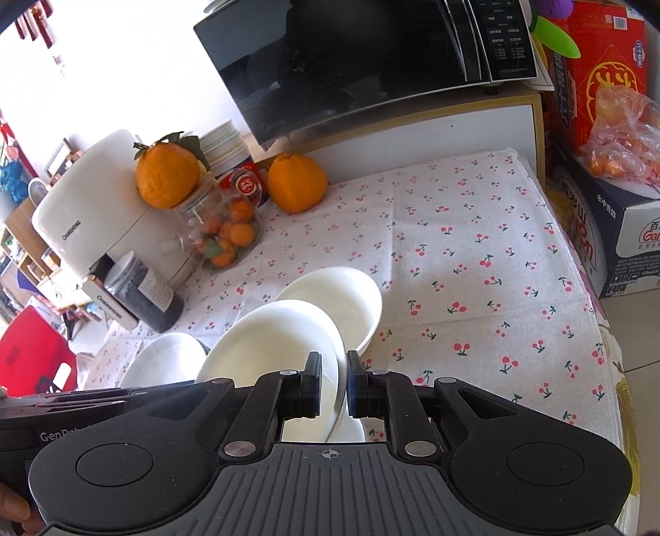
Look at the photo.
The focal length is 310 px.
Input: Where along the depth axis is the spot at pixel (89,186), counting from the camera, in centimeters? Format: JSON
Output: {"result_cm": 34.0}
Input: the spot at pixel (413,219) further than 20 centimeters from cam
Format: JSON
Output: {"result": true}
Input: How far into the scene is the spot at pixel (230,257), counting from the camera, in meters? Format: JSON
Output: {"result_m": 0.453}
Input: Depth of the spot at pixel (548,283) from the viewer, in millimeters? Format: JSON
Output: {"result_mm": 235}
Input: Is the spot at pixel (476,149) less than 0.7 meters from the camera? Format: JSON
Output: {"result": true}
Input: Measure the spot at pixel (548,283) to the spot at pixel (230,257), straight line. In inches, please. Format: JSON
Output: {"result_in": 16.5}
